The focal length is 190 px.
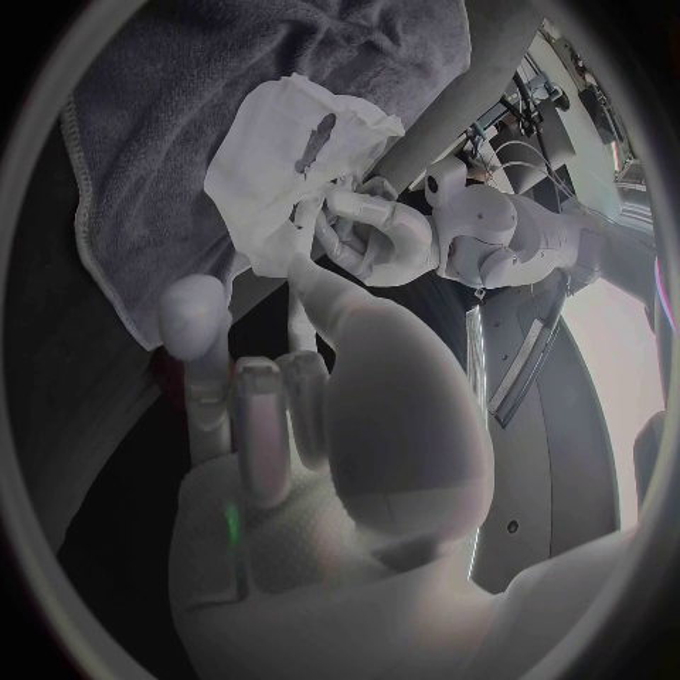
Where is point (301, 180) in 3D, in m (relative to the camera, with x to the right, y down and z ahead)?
(-0.028, -0.107, 0.138)

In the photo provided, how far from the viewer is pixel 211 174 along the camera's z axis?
2.90 inches

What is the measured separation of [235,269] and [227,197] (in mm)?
84

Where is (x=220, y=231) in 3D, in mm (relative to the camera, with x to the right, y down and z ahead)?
(-79, -60, 111)

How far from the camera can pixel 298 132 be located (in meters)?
0.093

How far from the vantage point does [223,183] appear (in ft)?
0.274

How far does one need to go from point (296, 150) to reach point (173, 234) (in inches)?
3.57

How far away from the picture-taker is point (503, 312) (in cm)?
167.4

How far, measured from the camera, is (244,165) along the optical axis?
0.279 feet

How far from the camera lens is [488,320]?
1843 mm

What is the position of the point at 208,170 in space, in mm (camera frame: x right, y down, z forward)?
(-64, -69, 70)

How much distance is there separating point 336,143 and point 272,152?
0.227ft

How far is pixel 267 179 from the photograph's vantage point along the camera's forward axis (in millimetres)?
109

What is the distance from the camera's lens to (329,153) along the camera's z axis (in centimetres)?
13.6

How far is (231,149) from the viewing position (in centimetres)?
7.1
